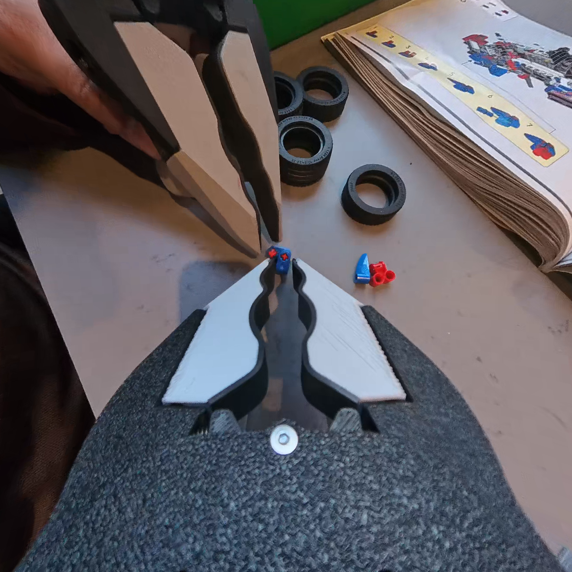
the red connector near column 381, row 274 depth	15.7 cm
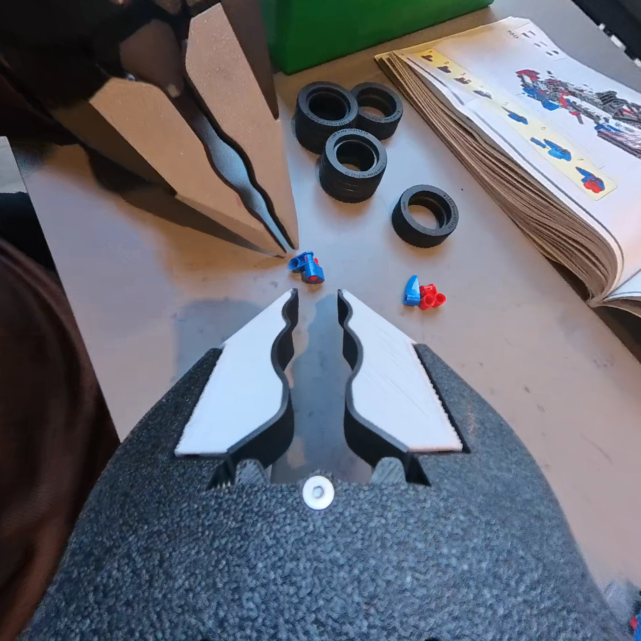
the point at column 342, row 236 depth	18.2 cm
